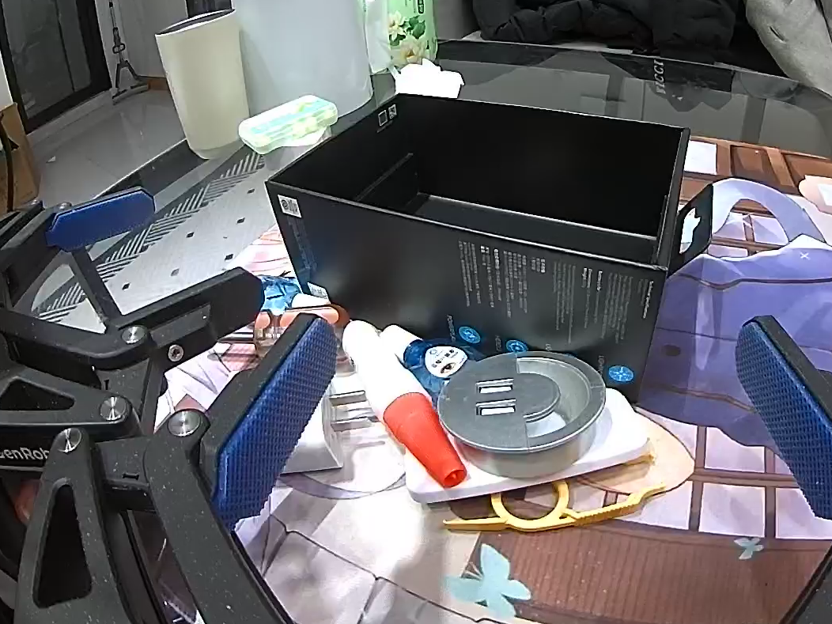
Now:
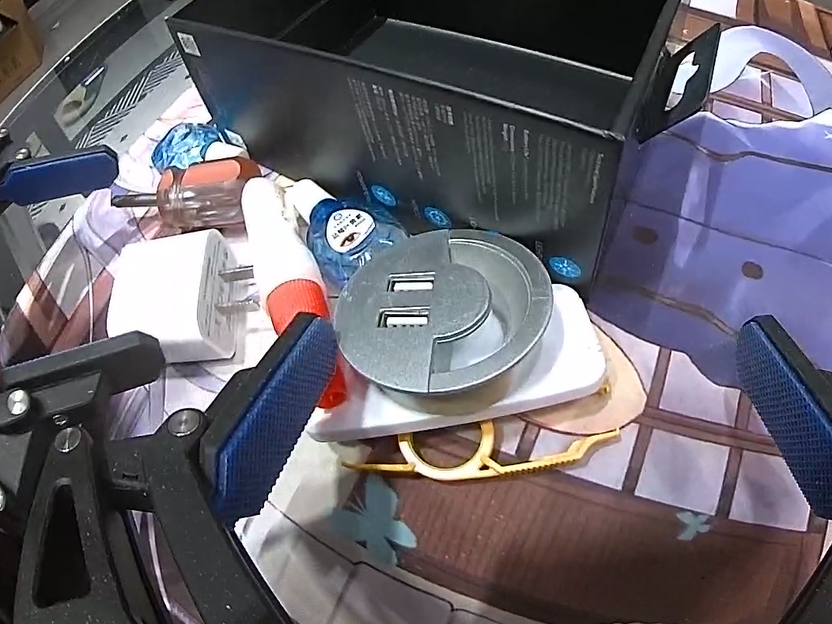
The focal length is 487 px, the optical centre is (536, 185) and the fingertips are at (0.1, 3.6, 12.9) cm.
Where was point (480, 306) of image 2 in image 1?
[552, 397]
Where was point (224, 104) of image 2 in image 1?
[313, 260]
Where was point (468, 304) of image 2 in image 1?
[543, 396]
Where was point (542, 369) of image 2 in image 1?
[600, 441]
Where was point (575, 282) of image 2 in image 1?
[626, 386]
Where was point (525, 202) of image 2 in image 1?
[594, 324]
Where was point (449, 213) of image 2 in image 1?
[527, 342]
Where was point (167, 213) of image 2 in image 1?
[263, 348]
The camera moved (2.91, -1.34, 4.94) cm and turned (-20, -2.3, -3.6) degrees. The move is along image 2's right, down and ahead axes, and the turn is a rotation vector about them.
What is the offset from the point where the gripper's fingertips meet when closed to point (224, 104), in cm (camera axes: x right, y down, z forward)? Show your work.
Same point in image 1: (313, 260)
Lens distortion: too large to triangulate
Estimated depth ≈ 16.4 cm
Right of the camera ≈ -12.6 cm
Down from the camera ≈ -3.3 cm
Offset = (right, down, depth) - fingertips = (-12.6, -3.3, 16.4) - (0.1, 3.6, 12.9) = (-12.7, -6.9, 3.5) cm
Would the fingertips close on that exact spot? no
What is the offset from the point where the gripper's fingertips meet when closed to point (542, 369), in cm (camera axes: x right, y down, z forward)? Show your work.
Same point in image 1: (600, 441)
Lens distortion: too large to triangulate
Estimated depth ≈ 12.3 cm
Right of the camera ≈ 0.2 cm
Down from the camera ≈ 4.9 cm
Offset = (right, down, depth) - fingertips = (0.2, 4.9, 12.3) - (0.1, 3.6, 12.9) = (0.1, 1.3, -0.6) cm
Would the fingertips close on that exact spot? maybe
